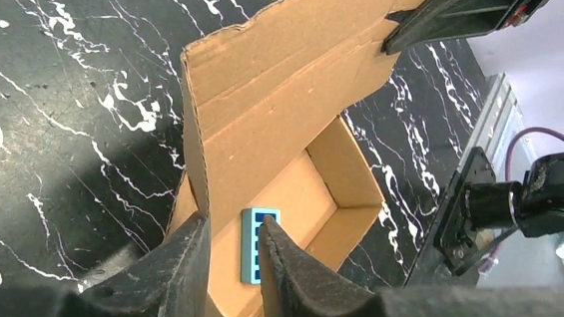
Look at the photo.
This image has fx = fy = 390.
Relative to the box @ (282, 115), the gripper is on the left.
For the box @ (282, 115) versus the small blue ribbed block @ (252, 215) in the camera frame, the vertical direction is up.
As viewed by the camera, the small blue ribbed block @ (252, 215) sits, relative to the gripper fingers, on the right.
